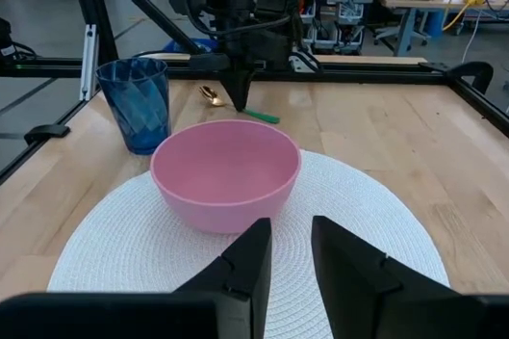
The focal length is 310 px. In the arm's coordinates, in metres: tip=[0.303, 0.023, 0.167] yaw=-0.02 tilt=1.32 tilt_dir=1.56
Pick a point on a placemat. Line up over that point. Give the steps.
Placemat: at (134, 251)
Going straight down, the gripper lands: below the picture
Offset right in the picture ≈ -0.137 m
Offset up in the picture ≈ 0.127 m
Picture right, in the arm's axes = (cos(yaw), sin(yaw)) = (cos(-0.02), sin(-0.02)) = (1.000, -0.020)
Picture up, in the arm's axes = (-sin(yaw), cos(yaw)) = (0.020, 1.000)
Move = offset right · picture right + offset up · picture up = -0.137 · (1.000, -0.020) + 0.127 · (0.020, 1.000) = (-0.134, 0.130) m
Goal = tip + move = (0.303, 0.023) + (-0.134, 0.130) = (0.169, 0.153) m
Length of the move = √((-0.134)² + 0.130²) = 0.187 m
Lined up before the move (within 0.02 m)? 0.187 ≥ 0.02, so no
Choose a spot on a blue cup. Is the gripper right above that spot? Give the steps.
Blue cup: at (139, 102)
Going straight down, the gripper lands: below the picture
Offset right in the picture ≈ -0.165 m
Offset up in the picture ≈ 0.299 m
Picture right, in the arm's axes = (cos(yaw), sin(yaw)) = (cos(-0.02), sin(-0.02)) = (1.000, -0.020)
Picture up, in the arm's axes = (-sin(yaw), cos(yaw)) = (0.020, 1.000)
Move = offset right · picture right + offset up · picture up = -0.165 · (1.000, -0.020) + 0.299 · (0.020, 1.000) = (-0.159, 0.302) m
Goal = tip + move = (0.303, 0.023) + (-0.159, 0.302) = (0.144, 0.325) m
Length of the move = √((-0.159)² + 0.302²) = 0.341 m
Lined up (within 0.02 m)? 0.341 ≥ 0.02, so no
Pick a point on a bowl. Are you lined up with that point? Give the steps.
Bowl: at (225, 165)
Going straight down, the gripper lands: below the picture
Offset right in the picture ≈ -0.055 m
Offset up in the picture ≈ 0.246 m
Picture right, in the arm's axes = (cos(yaw), sin(yaw)) = (cos(-0.02), sin(-0.02)) = (1.000, -0.020)
Picture up, in the arm's axes = (-sin(yaw), cos(yaw)) = (0.020, 1.000)
Move = offset right · picture right + offset up · picture up = -0.055 · (1.000, -0.020) + 0.246 · (0.020, 1.000) = (-0.050, 0.247) m
Goal = tip + move = (0.303, 0.023) + (-0.050, 0.247) = (0.253, 0.270) m
Length of the move = √((-0.050)² + 0.247²) = 0.252 m
Lined up (within 0.02 m)? 0.252 ≥ 0.02, so no
